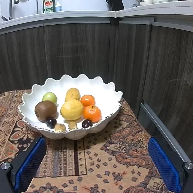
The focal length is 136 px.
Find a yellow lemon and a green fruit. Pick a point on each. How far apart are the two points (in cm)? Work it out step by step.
Yellow lemon: pixel (72, 109), depth ~ 33.1 cm
Green fruit: pixel (49, 97), depth ~ 38.6 cm
Difference across the image ~ 8.6 cm
Depth difference = 38.6 - 33.1 = 5.5 cm
Straight-line distance = sqrt(difference across the image**2 + depth difference**2) = sqrt(8.6**2 + 5.5**2) = 10.2 cm
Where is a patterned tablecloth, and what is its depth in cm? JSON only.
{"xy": [95, 178], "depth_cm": 22.3}
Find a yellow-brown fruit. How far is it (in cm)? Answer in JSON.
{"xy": [72, 94], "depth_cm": 41.4}
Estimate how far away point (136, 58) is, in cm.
55.9
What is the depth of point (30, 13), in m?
0.976
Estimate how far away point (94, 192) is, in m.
0.197
